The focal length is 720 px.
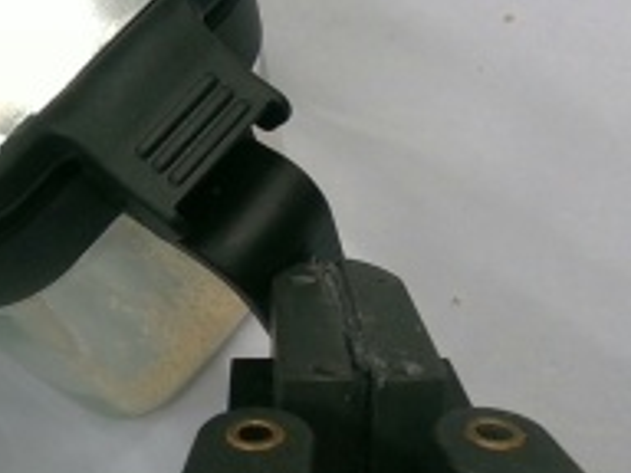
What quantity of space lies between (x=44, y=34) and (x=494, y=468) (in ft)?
0.251

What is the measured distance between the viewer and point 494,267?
0.167 meters

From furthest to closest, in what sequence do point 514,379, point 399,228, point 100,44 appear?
point 399,228
point 514,379
point 100,44

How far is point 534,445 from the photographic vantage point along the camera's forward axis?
70mm

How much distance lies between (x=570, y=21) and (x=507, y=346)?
0.317 feet

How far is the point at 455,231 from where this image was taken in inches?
6.83

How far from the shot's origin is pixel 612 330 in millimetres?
156

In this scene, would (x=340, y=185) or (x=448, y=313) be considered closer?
(x=448, y=313)

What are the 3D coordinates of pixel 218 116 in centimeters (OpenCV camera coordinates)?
(-1.1, -1.3, 8.1)

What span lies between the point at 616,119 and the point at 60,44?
140 mm

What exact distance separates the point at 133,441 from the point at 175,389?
1.5 centimetres

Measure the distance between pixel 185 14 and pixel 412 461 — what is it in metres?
0.063

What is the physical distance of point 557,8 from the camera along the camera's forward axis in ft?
0.669

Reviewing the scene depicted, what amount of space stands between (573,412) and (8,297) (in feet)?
0.370

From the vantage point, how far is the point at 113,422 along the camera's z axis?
6.28 inches

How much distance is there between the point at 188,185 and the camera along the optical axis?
83 millimetres

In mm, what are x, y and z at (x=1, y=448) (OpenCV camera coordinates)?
(-73, 50, 160)

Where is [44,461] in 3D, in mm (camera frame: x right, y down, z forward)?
(-62, 52, 157)

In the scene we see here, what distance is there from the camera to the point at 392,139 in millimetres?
189

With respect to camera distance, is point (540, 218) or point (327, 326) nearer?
point (327, 326)

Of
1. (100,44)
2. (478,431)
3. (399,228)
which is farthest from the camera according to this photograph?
(399,228)

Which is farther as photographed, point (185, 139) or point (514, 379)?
point (514, 379)

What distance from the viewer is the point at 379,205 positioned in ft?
0.590
